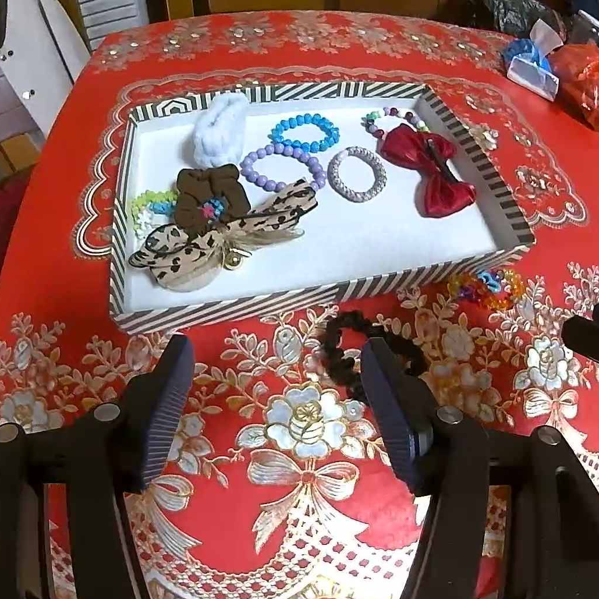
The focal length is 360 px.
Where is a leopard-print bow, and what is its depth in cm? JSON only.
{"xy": [181, 261], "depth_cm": 24.0}
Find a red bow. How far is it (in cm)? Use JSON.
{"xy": [408, 148], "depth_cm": 31.7}
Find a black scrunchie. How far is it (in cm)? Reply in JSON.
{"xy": [340, 366], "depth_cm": 22.0}
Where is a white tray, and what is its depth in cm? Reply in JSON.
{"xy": [353, 250], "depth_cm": 27.5}
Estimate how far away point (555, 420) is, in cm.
19.9
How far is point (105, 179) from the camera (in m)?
0.315
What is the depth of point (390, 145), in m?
0.322
